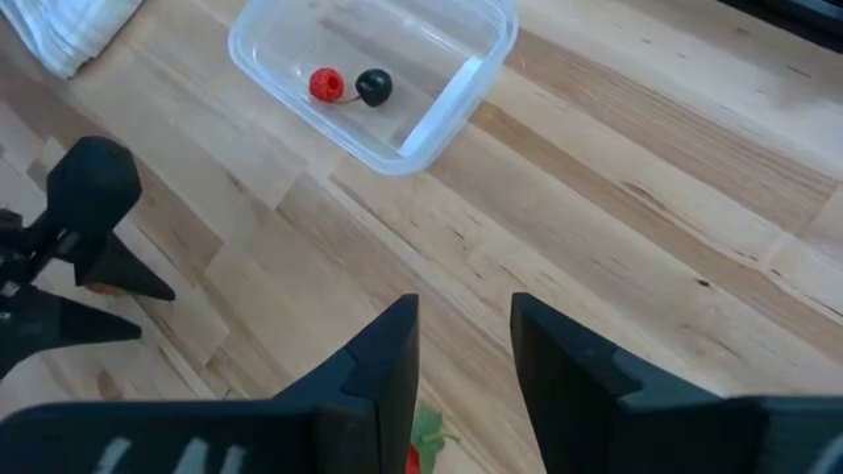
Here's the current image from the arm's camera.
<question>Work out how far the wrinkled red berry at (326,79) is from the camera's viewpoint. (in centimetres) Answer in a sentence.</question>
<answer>Seen from the camera, the wrinkled red berry at (326,79) lies at a depth of 30.0 cm.</answer>
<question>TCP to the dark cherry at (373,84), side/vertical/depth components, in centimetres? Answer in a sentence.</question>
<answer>To land the fingertips on the dark cherry at (373,84), translate the gripper 4.8 cm to the left, 5.2 cm up and 21.0 cm forward.</answer>
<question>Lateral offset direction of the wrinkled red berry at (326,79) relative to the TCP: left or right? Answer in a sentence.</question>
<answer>From the hand's current position, the wrinkled red berry at (326,79) is to the left.</answer>
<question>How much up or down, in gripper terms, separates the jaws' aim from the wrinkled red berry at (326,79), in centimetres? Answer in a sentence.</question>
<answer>The TCP, moving up or down in the tool frame to center on the wrinkled red berry at (326,79), needs to go 5.5 cm up.</answer>
